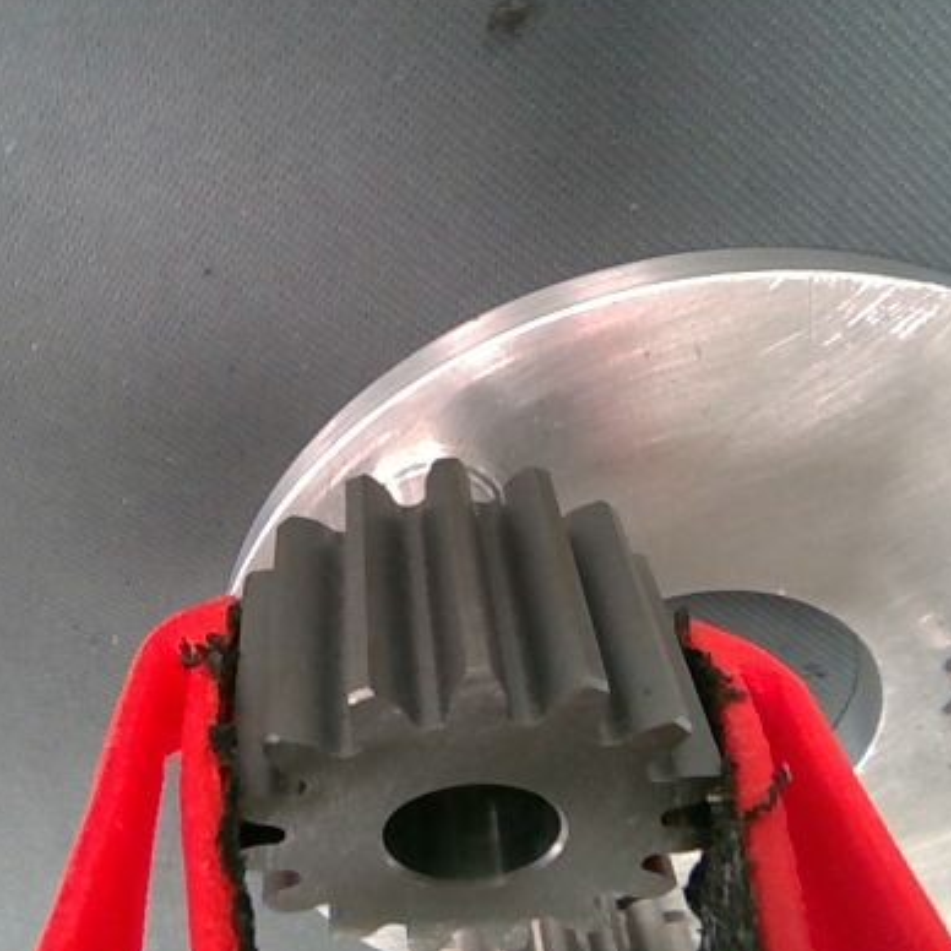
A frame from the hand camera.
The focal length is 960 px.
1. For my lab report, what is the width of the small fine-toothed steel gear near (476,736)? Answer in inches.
I'd estimate 1.5 inches.
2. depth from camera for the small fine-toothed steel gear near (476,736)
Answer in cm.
7.4 centimetres.
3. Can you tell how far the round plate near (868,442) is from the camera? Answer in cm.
That's 11.1 centimetres.
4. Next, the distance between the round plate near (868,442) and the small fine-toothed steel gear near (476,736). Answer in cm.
About 6.7 centimetres, straight-line.
